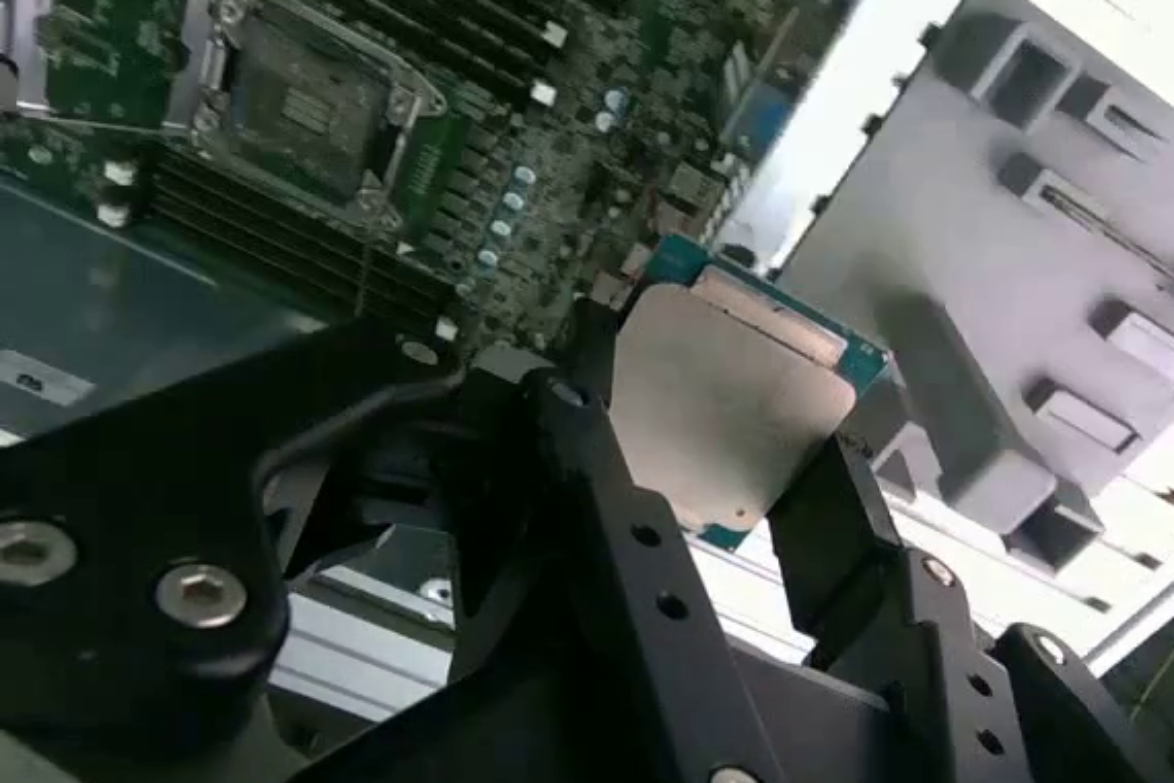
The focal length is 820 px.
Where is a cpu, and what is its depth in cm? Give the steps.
Location: (732, 398)
Edges: (616, 342), (810, 454)
Size in the image = sqrt((810 - 616)^2 + (454 - 342)^2) = 224 px
Actual size: about 4.2 cm
Depth = focal length * actual size / size in the image = 820 * 4.2 / 224 = 15.4 cm
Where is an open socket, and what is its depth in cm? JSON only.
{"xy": [309, 99], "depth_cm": 33.5}
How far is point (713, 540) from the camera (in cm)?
16.5
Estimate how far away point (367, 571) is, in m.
0.281
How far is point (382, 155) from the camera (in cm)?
34.7
